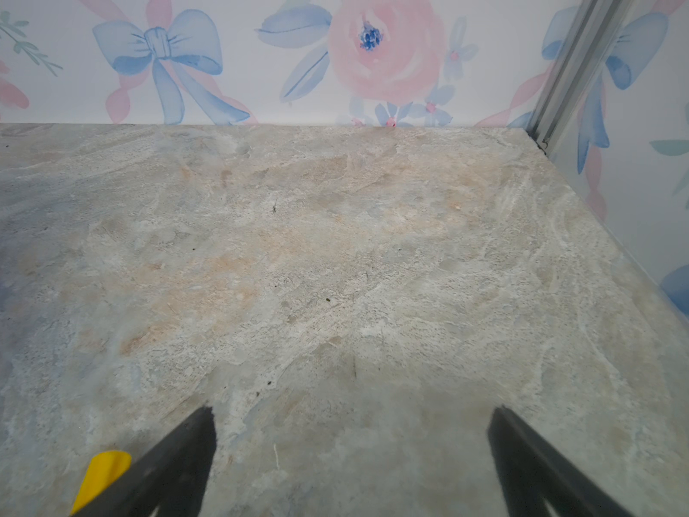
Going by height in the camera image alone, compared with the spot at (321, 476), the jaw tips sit higher.
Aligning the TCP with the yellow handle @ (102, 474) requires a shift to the left.
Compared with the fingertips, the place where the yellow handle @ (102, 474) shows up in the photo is lower.
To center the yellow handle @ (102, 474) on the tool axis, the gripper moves 4.5 in left and 2.2 in down.
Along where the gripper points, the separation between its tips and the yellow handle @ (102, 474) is 0.7 in.
